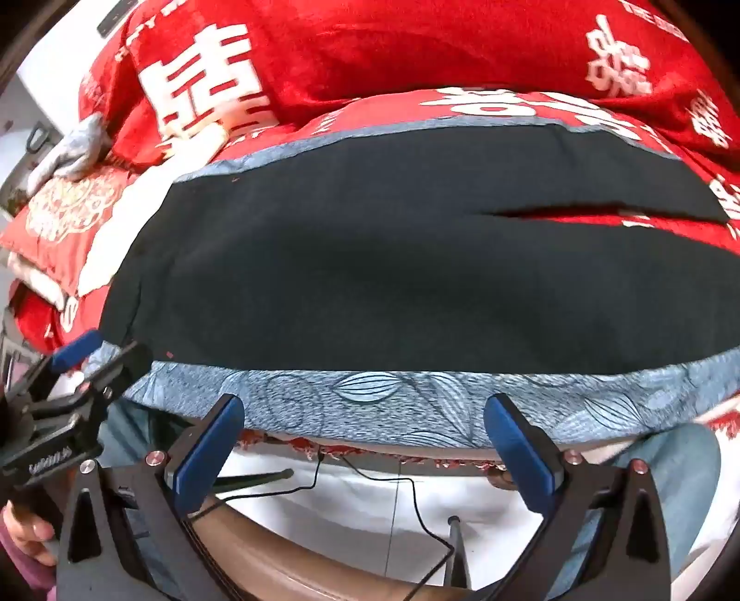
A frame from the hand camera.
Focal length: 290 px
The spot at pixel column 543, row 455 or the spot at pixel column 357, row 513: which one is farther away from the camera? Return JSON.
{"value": "spot at pixel column 357, row 513"}
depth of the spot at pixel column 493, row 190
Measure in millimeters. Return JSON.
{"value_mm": 188}
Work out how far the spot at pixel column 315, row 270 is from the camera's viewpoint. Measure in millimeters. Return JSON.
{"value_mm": 192}
